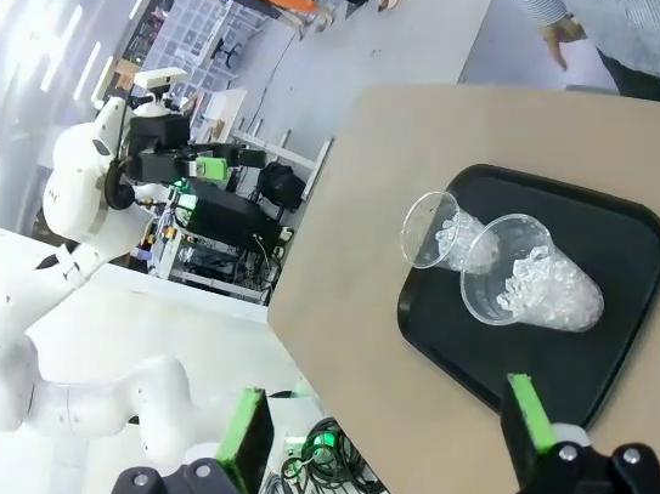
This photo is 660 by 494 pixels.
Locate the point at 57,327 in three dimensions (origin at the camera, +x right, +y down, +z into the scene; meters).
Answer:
(-1.039, 0.297, 1.451)

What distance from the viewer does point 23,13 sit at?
2.82 meters

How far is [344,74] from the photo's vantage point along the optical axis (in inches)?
130.51

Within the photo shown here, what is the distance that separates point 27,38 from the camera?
302.0 centimetres

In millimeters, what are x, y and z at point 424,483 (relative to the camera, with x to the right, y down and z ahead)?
(126, 319, 530)

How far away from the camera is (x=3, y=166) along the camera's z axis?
3362mm

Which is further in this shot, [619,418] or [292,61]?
[292,61]

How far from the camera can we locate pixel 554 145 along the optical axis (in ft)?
1.64

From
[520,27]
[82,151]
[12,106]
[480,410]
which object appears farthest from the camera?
[12,106]

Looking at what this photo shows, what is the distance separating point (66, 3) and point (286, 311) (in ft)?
13.64

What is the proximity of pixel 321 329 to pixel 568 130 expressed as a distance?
634mm

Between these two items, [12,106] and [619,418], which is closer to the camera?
[619,418]

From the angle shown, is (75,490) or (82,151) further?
(75,490)

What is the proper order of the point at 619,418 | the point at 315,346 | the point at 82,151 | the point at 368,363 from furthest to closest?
the point at 315,346 → the point at 368,363 → the point at 82,151 → the point at 619,418

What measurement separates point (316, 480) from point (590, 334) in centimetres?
59.8

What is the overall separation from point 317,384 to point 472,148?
1.798 ft

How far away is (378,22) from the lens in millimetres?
3142

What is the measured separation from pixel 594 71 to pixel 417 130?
3.714 ft

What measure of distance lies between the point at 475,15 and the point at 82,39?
3.94 meters

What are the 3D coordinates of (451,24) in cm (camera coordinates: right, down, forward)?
(68.7, -128.3, 226.6)

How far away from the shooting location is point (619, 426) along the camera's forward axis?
330 mm

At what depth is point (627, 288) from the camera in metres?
0.37

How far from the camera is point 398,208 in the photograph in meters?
0.79
